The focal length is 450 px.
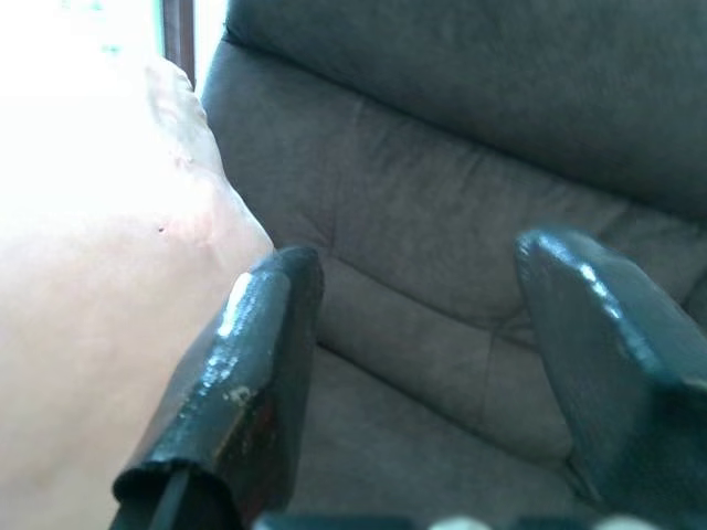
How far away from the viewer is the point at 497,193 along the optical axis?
19.79 inches

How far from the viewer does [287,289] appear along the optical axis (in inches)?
2.82

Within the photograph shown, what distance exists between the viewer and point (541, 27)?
435 millimetres

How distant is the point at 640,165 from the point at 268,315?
495 mm

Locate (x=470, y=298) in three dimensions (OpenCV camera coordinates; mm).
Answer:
(133, 46, 519)

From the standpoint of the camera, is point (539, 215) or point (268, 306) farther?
point (539, 215)

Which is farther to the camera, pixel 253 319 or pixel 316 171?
pixel 316 171

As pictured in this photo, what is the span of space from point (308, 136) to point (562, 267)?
518 millimetres

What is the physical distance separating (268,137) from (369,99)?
13.7cm

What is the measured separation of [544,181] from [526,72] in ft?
0.384

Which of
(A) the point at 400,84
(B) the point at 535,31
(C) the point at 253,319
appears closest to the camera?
(C) the point at 253,319

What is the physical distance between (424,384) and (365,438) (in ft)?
0.335

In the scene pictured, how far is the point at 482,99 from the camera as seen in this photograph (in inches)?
18.85

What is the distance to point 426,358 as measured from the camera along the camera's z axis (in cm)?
54.2

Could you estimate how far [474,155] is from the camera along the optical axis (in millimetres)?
511

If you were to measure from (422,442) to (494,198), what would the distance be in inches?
11.46

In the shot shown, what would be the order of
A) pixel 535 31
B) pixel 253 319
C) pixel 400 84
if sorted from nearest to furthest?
1. pixel 253 319
2. pixel 535 31
3. pixel 400 84

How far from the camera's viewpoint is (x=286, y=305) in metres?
0.069

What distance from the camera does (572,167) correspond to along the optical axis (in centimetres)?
47.7

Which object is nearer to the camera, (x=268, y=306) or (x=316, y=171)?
(x=268, y=306)

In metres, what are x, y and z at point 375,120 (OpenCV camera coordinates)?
(0.024, -0.168, 0.544)

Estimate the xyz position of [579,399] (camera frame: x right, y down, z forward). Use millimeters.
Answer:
(37, 23, 74)

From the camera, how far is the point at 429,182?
52.2 cm
